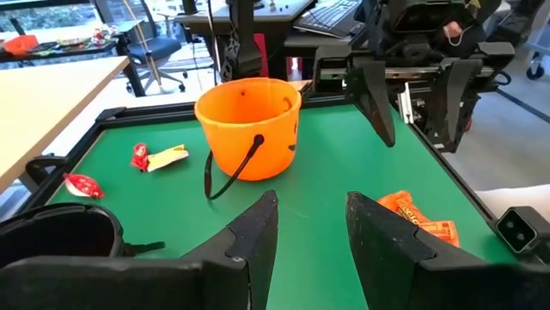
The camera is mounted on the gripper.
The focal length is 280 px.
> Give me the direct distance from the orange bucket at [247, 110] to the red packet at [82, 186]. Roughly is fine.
roughly 33 cm
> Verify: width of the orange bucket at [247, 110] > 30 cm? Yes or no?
no
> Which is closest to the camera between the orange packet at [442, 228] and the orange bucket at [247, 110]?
the orange packet
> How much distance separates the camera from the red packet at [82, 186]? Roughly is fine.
roughly 50 cm
